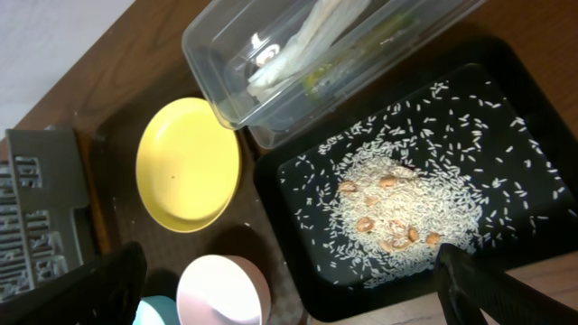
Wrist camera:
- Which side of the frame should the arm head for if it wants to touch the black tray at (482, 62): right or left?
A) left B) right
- B
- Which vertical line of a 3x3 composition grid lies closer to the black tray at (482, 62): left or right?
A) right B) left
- A
